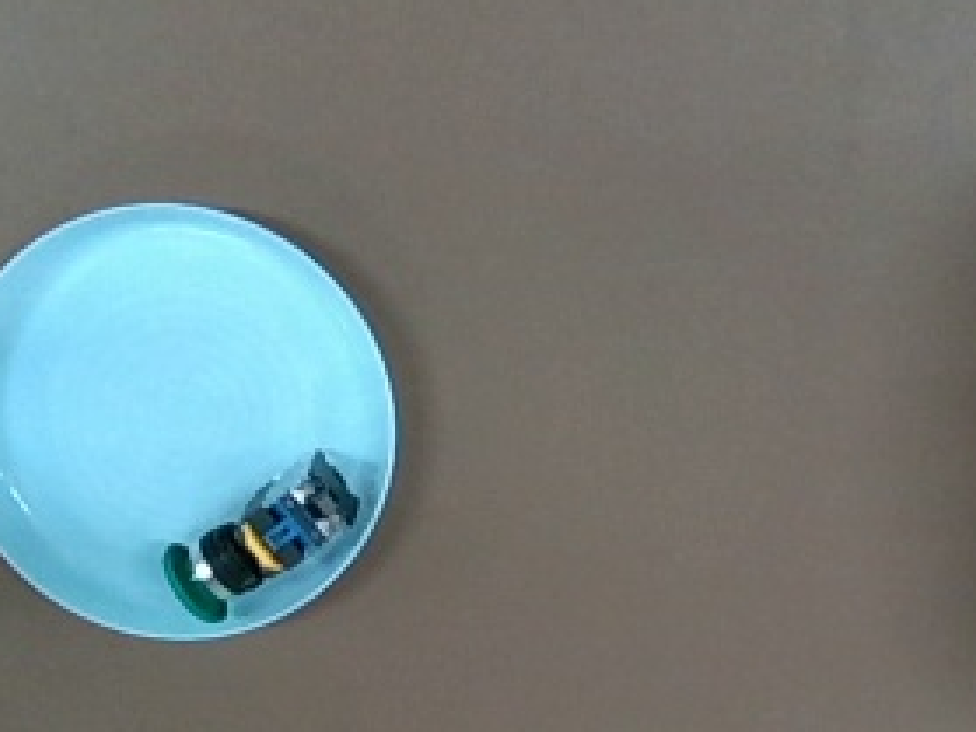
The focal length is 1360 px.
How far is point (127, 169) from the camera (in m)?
0.555
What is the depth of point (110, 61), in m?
0.547
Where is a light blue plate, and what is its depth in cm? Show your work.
Position in the image: (162, 355)
Opposite edges: (11, 261), (330, 581)
Apparent size = sqrt((330 - 11)^2 + (581 - 261)^2) = 452 px
Real size: about 18.4 cm
Depth = focal length * real size / apparent size = 1360 * 18.4 / 452 = 55.4 cm
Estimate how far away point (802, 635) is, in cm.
59.5
